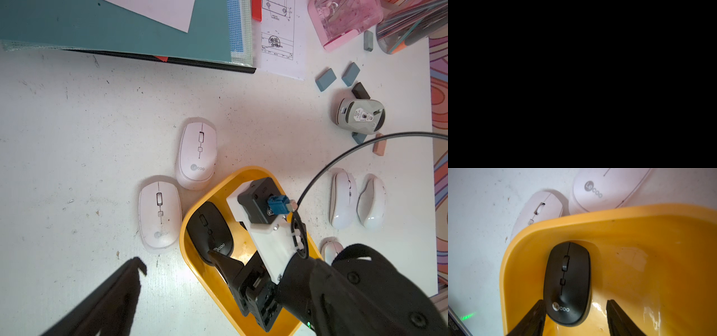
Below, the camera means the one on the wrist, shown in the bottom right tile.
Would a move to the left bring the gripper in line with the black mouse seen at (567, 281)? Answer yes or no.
yes

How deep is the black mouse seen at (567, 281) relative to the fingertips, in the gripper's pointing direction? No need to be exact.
2 cm

